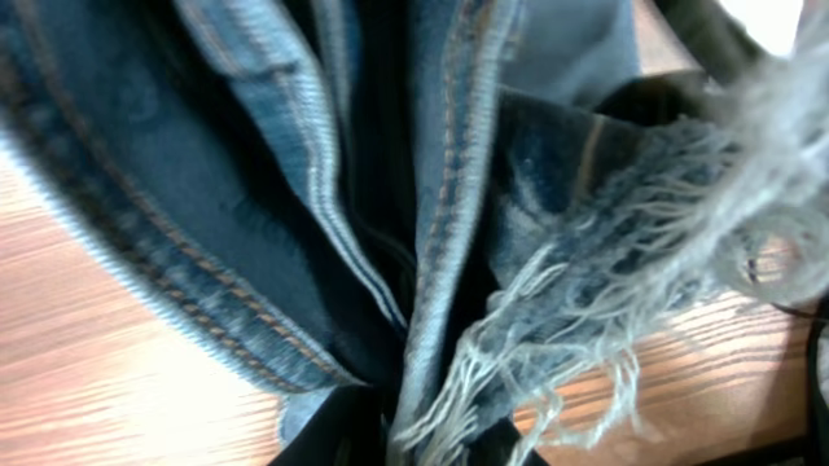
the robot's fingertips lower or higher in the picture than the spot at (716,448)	Higher
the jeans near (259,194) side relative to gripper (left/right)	Left
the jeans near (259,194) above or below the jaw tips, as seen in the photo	Above
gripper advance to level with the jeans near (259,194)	0.151 m
